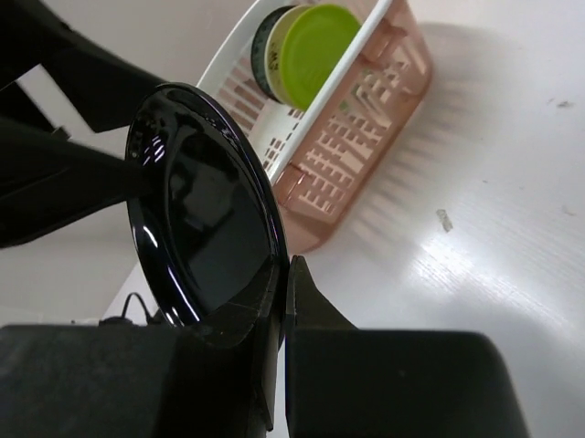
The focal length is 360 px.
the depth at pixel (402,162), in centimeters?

It's 47.8 cm away.

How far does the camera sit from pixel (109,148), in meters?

Looks like 0.719 m.

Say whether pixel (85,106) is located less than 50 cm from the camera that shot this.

Yes

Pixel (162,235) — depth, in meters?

Somewhere near 0.225 m.

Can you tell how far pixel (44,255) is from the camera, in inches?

29.6 in.

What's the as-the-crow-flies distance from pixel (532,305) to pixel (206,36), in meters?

~0.714 m

